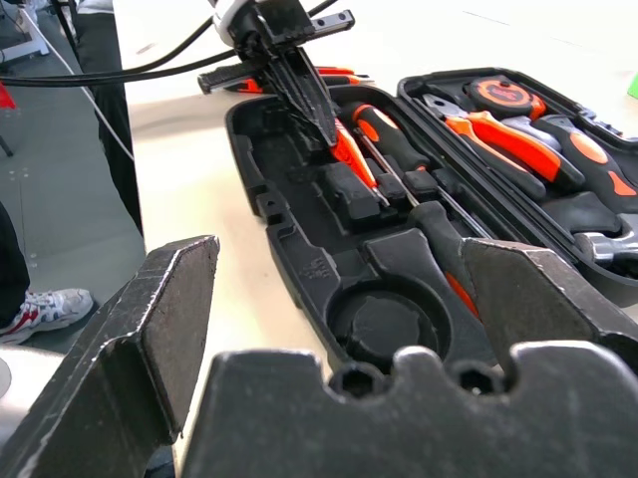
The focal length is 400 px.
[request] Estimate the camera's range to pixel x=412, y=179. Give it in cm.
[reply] About 24.6 cm.
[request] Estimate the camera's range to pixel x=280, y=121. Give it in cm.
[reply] About 29.4 cm.
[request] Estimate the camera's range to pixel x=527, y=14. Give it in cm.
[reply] About 51.4 cm.
